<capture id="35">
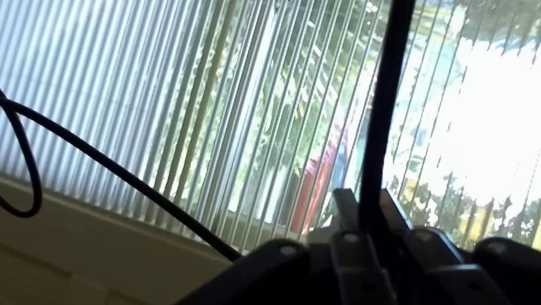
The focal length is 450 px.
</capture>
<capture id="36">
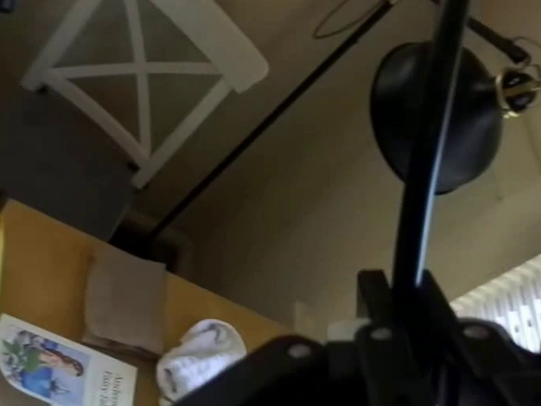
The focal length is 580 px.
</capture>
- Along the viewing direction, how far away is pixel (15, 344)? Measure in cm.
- approx. 74.4 centimetres
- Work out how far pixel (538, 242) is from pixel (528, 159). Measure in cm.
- approx. 16.8 centimetres
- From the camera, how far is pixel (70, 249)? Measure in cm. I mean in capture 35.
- approx. 77.6 centimetres
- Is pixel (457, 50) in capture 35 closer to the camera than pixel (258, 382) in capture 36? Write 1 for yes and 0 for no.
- 0
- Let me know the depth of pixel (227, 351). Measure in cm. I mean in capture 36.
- approx. 94.3 centimetres
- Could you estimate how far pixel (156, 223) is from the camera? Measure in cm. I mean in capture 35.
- approx. 75.5 centimetres
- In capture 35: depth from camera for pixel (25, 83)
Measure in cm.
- approx. 84.7 centimetres
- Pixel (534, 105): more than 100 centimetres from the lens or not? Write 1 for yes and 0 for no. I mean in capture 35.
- 0
